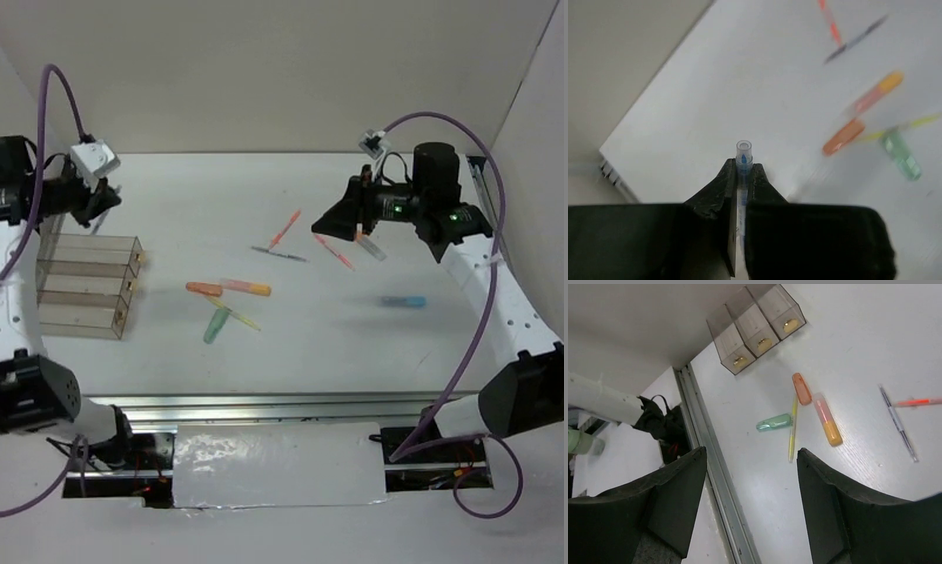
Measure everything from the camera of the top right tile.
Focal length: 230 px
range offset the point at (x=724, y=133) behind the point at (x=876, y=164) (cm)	9.0
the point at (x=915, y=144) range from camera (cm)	38.8
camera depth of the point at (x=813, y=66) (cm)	46.2
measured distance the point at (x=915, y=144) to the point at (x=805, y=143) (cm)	18.7
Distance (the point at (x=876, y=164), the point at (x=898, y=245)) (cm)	13.5
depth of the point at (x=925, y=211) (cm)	36.8
